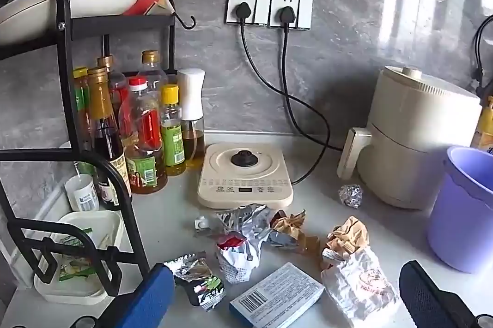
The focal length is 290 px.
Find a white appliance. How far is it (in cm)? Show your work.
Position in the image: (238, 174)
Edge pixels: (201, 175), (288, 175)
Size in pixels = 288 - 201 = 87 px
Physical size ≈ 16.8 cm
Depth = focal length · physical size / size in pixels = 290 · 16.8 / 87 = 56.0 cm
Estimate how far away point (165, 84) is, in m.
0.489
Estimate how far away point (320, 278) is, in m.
0.383
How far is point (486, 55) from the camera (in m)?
0.591
